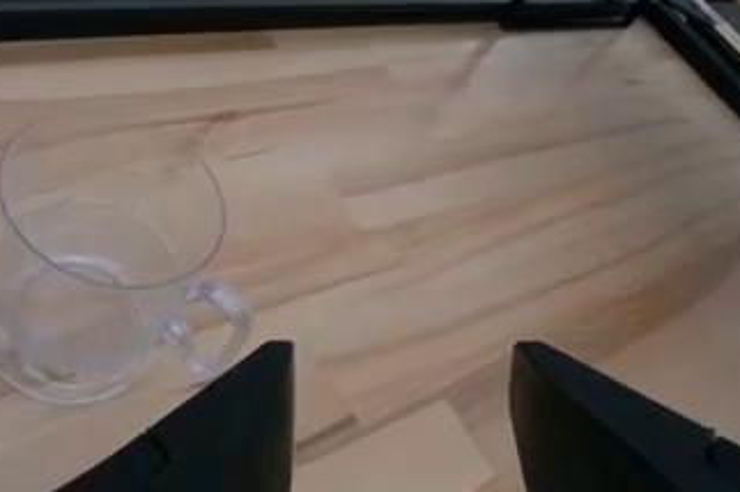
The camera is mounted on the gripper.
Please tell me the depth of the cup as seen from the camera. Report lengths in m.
I'd say 0.337 m.
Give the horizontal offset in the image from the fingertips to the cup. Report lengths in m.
Just about 0.114 m left.
